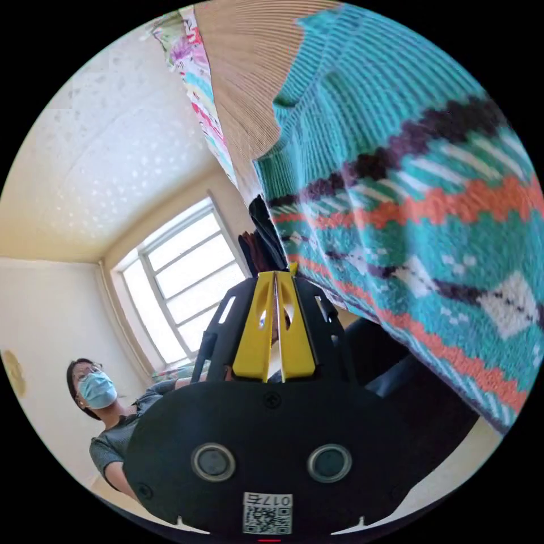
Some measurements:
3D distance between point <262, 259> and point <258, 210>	35.0 cm
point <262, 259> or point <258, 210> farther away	point <262, 259>
